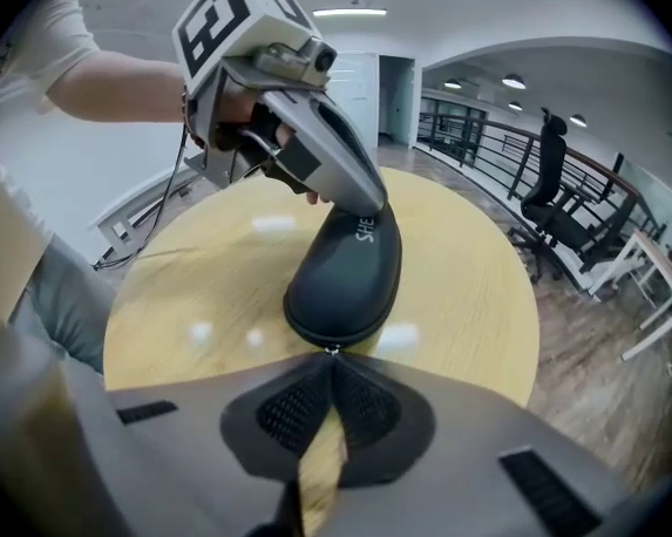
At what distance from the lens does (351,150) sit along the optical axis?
11.0 cm

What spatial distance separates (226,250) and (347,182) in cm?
19.3

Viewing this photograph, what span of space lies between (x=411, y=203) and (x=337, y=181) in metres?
0.20

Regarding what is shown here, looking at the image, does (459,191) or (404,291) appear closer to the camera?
(404,291)

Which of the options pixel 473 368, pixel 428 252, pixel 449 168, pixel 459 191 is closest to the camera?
pixel 473 368

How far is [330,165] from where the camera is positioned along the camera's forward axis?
101mm

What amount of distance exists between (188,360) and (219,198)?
359 millimetres

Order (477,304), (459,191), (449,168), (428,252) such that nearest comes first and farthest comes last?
(477,304), (428,252), (459,191), (449,168)

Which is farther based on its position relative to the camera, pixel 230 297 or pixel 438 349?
pixel 230 297

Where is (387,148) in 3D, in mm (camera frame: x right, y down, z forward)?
(1289, -2968, 3786)

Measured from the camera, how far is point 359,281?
0.379 ft

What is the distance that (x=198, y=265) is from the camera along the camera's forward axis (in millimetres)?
201

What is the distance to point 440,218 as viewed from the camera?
0.23 meters

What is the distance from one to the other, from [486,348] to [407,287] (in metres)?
0.09

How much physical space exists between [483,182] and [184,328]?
332.9cm

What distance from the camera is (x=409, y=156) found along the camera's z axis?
10.473 feet

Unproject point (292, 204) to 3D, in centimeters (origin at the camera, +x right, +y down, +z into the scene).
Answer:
(-7.4, -11.0, 28.8)

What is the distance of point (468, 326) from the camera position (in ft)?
0.41

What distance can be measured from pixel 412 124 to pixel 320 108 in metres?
5.08

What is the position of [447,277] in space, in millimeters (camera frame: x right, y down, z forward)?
(110, 9, 159)

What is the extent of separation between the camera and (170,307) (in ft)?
0.52

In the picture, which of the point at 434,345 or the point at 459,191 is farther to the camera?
the point at 459,191

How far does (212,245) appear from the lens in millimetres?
227
